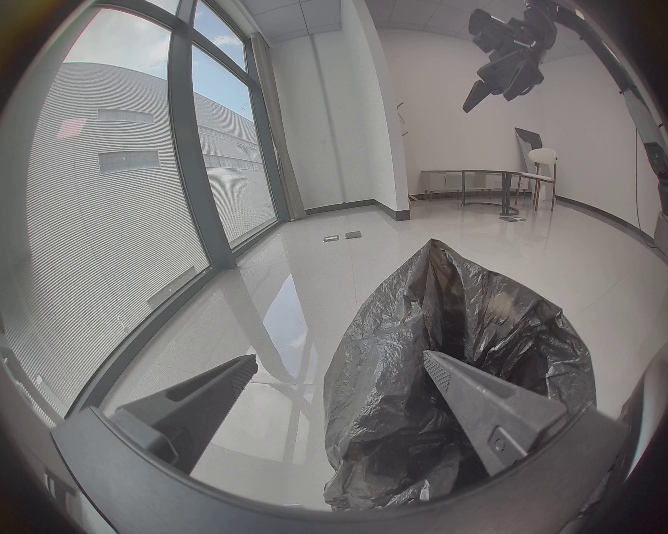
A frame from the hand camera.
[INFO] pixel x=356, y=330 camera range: 0.14 m
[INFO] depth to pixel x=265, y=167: 2.12 m
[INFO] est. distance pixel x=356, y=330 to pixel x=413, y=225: 1.42 m
